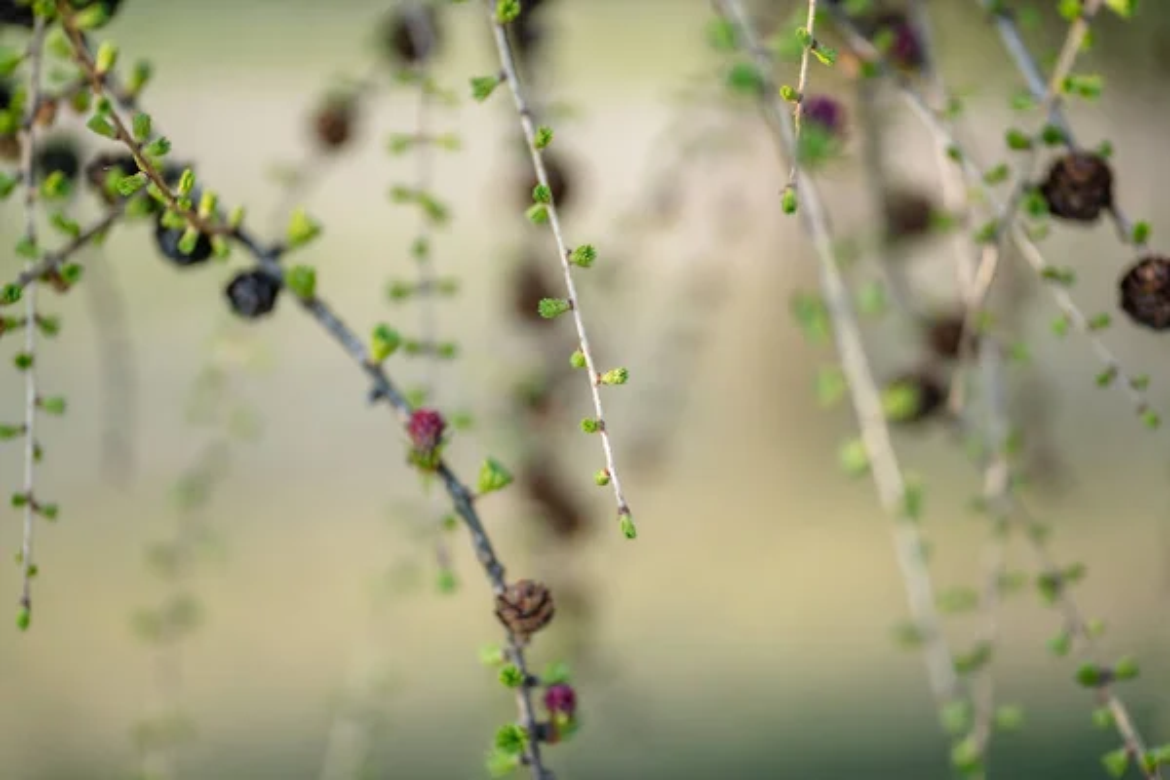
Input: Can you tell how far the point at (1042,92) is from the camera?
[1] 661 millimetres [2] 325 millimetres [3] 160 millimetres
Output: 1
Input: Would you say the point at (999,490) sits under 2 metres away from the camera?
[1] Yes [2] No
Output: 1
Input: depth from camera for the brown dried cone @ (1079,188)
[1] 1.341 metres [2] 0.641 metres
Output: 2
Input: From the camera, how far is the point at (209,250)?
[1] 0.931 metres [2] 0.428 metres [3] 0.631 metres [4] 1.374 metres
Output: 3
